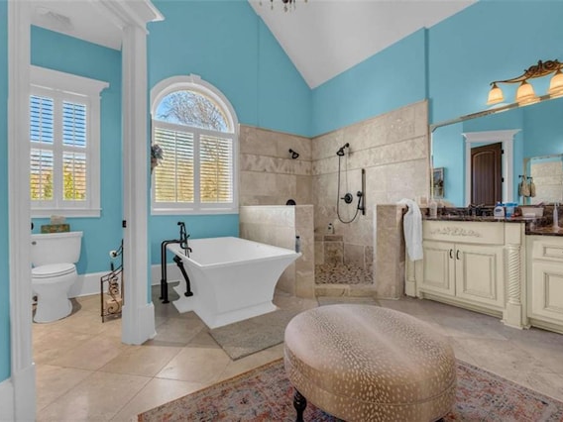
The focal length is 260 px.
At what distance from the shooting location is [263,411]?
127cm

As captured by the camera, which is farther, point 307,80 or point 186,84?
point 307,80

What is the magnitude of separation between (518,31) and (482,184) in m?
1.50

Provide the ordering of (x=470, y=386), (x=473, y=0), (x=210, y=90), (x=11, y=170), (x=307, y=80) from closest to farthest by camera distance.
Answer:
1. (x=11, y=170)
2. (x=470, y=386)
3. (x=473, y=0)
4. (x=210, y=90)
5. (x=307, y=80)

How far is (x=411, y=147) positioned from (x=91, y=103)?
3880 mm

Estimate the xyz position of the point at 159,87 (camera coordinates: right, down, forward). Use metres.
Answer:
(-1.55, -1.57, 3.27)

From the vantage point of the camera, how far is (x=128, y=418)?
4.04ft

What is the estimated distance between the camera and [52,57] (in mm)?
2805

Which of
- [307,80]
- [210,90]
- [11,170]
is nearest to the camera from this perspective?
[11,170]

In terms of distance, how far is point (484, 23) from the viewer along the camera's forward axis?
8.98 ft

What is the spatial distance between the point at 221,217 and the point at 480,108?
11.1 feet

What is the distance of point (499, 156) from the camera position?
265cm

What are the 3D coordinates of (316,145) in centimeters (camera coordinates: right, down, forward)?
(63, -119, 464)

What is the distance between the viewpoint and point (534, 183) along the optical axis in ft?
8.03

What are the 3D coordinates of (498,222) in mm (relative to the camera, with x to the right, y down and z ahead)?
(1860, 97, 2229)

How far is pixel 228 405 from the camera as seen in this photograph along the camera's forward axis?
1.31 metres

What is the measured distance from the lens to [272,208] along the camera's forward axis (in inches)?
126

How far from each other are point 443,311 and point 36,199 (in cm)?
428

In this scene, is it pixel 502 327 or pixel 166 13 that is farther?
pixel 166 13

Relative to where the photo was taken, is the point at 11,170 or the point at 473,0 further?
the point at 473,0

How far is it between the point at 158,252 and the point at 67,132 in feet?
5.54

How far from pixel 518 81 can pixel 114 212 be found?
4.56 meters

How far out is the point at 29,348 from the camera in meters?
1.24
